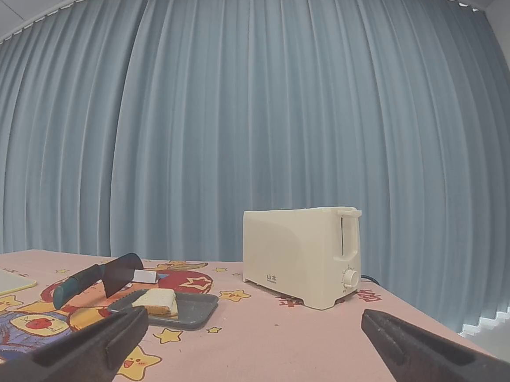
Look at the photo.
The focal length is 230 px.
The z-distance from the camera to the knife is 31.3 cm.
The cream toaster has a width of 14.9 cm.
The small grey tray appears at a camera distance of 32.3 cm.
